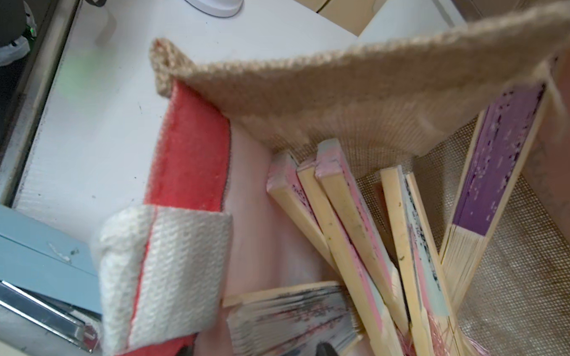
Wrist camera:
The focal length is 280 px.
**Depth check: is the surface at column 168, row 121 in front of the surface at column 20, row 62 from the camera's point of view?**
Yes.

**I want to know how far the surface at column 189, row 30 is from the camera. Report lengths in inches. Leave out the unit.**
11.8

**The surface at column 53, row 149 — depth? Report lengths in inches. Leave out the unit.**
6.9

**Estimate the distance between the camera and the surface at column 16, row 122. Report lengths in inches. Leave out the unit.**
6.6

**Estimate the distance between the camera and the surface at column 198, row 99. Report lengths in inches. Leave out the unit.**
3.3

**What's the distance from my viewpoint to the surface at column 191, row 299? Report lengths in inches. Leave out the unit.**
3.1

